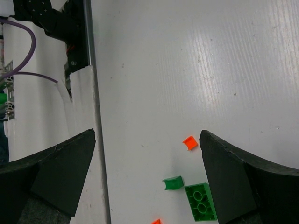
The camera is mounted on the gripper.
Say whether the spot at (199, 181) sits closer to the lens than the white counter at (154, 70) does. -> Yes
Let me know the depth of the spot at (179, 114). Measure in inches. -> Looks like 11.6 inches.
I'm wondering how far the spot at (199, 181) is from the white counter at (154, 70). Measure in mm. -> Straight line: 196 millimeters.
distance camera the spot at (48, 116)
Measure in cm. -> It's roughly 56.8 centimeters from the lens.
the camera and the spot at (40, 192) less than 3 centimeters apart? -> No
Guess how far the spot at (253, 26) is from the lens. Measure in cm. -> Looks like 23.4 centimeters.
